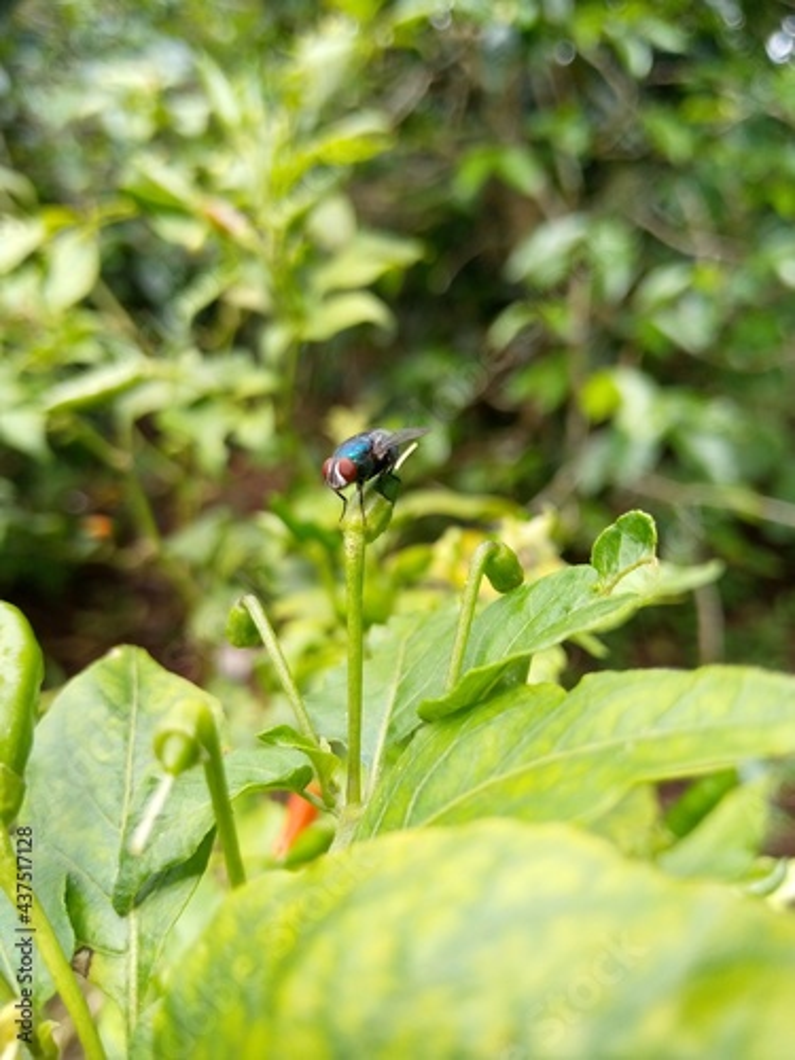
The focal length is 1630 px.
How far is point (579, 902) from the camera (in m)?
0.09
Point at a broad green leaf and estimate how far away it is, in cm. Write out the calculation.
Position in the image: (107, 815)
Endpoints: (124, 649), (124, 1010)
Span in pixels = 1010 - 649 = 361 px
True span ≈ 3.1 cm
Depth = focal length · true span / span in pixels = 1630 · 3.1 / 361 = 14.0 cm
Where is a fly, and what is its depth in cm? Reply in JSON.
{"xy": [367, 461], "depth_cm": 13.0}
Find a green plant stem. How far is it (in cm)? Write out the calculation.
Position in the image: (355, 656)
Endpoints: (355, 804), (357, 520)
Span in pixels = √((357 - 355)² + (804 - 520)²) = 284 px
True span ≈ 2.2 cm
Depth = focal length · true span / span in pixels = 1630 · 2.2 / 284 = 12.6 cm
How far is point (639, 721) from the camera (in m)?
0.11
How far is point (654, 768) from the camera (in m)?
0.11
